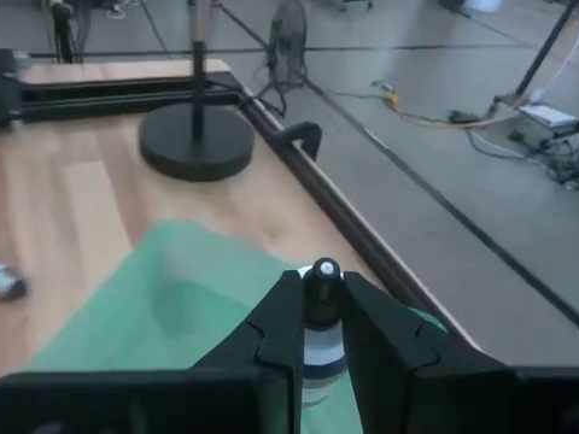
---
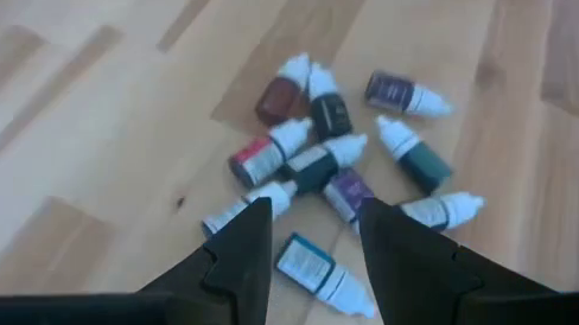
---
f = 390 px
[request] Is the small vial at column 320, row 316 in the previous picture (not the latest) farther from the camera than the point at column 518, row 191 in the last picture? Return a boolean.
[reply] False
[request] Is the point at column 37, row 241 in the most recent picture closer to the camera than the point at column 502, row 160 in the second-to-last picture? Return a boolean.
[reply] True
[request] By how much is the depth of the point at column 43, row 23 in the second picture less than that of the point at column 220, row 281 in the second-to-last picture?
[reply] 144 mm
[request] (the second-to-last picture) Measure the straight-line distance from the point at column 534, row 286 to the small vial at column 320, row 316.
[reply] 1859 mm
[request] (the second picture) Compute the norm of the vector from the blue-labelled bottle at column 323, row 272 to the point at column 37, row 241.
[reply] 128 mm
